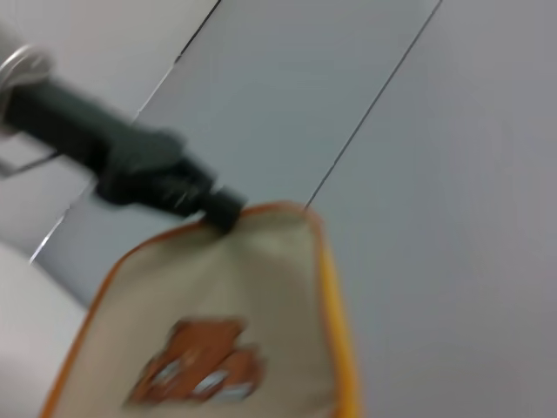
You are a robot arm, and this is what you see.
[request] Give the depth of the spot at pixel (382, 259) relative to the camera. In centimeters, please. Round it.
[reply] Close to 64 cm.
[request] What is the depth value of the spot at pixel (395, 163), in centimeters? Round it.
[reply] 68 cm from the camera.
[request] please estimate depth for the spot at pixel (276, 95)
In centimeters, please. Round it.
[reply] It's roughly 79 cm from the lens.
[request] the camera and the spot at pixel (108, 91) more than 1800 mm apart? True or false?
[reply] false
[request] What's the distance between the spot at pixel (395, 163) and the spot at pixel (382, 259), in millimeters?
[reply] Just about 128 mm.
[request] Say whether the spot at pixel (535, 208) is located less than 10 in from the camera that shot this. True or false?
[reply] false
